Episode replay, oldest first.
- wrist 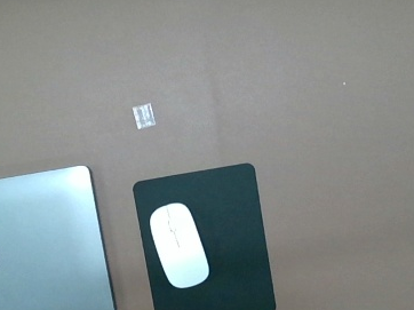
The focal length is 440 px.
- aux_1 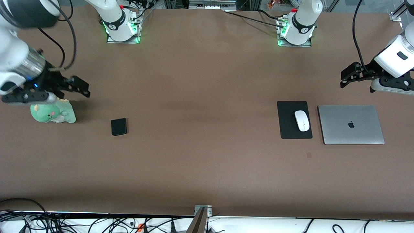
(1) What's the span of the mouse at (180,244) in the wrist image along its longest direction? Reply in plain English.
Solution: Roughly 0.115 m at its longest.
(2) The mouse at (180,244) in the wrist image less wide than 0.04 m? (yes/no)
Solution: No.
